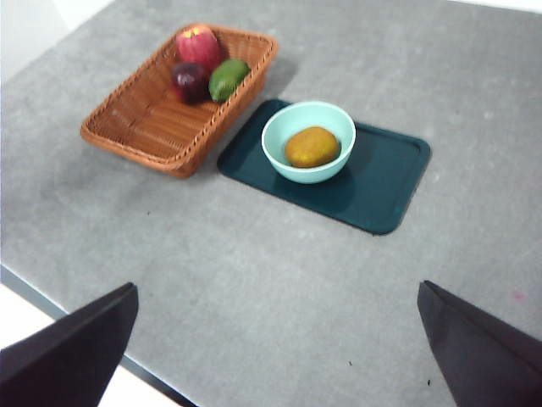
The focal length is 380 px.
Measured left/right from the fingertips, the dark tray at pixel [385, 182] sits 6 in right.
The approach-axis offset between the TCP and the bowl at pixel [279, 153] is 16 in.
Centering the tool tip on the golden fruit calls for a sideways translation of 2 in right.
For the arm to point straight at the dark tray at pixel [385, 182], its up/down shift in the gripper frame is 3 in down.
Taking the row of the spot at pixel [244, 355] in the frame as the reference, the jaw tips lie above it.
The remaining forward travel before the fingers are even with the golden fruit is 15 in.
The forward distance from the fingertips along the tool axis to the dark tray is 14 in.
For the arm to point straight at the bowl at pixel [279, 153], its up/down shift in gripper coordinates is 2 in down.
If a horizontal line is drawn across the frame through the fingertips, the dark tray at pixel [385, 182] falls above it.
